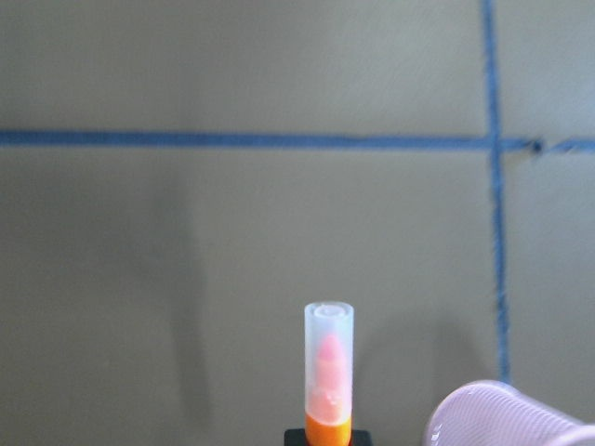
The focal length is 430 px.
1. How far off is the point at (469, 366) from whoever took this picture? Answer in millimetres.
329
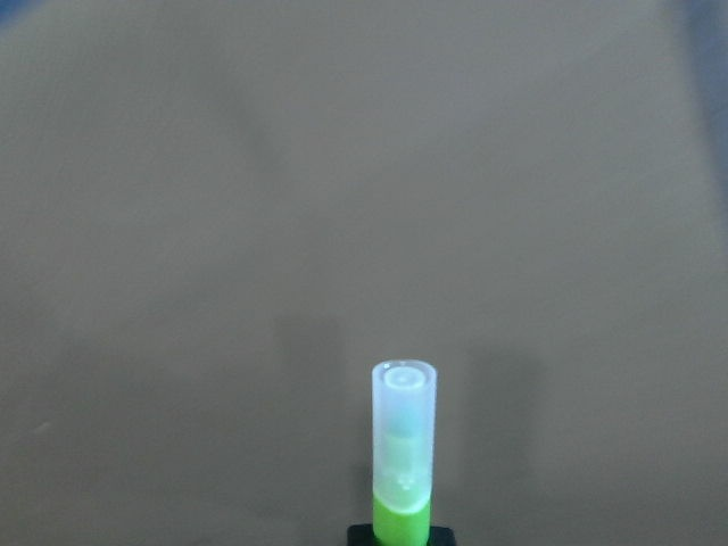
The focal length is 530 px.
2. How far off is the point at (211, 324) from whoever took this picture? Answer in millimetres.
176
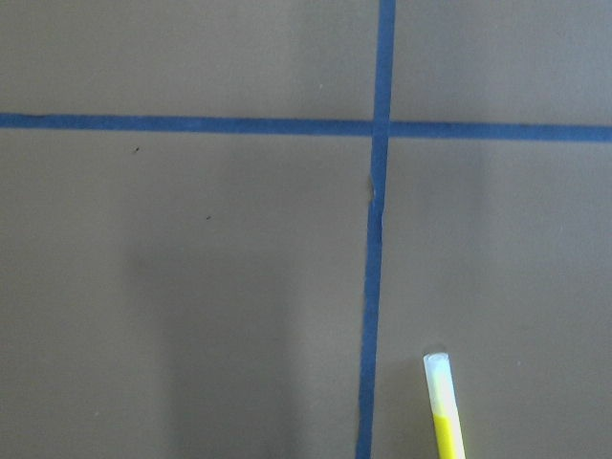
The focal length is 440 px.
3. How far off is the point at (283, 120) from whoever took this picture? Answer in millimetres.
286
